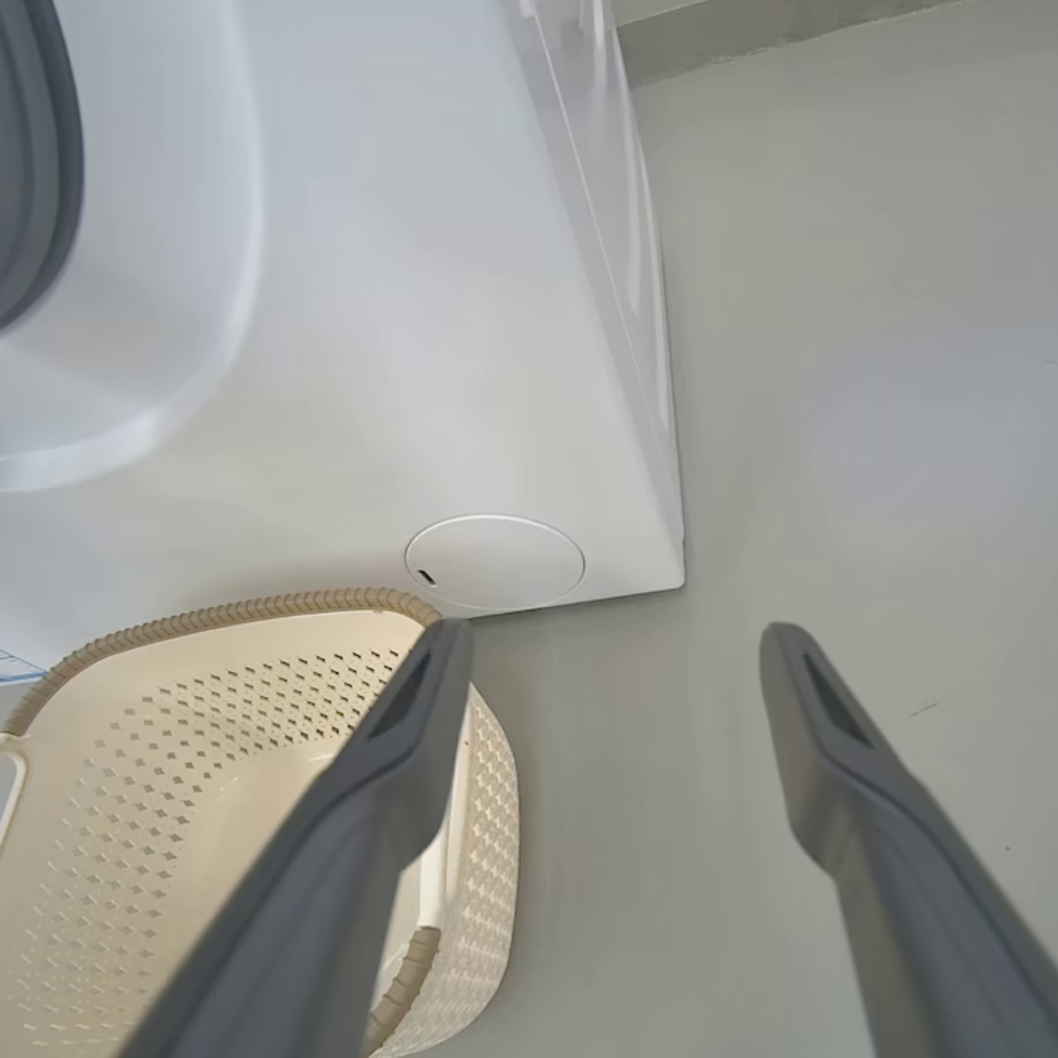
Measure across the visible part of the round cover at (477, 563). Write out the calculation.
Real size ~ 10.3 cm
Edge pixels: (405, 563), (585, 563)
Apparent size = 585 - 405 = 180 px
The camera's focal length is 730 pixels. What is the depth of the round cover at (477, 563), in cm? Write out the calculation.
Distance = focal length * real size / apparent size = 730 * 10.3 / 180 = 41.8 cm
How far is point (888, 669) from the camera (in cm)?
39.9
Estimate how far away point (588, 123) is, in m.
0.299
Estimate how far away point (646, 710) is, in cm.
42.4
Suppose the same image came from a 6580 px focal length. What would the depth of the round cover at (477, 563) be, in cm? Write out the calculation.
Distance = focal length * real size / apparent size = 6580 * 10.3 / 180 = 376.5 cm
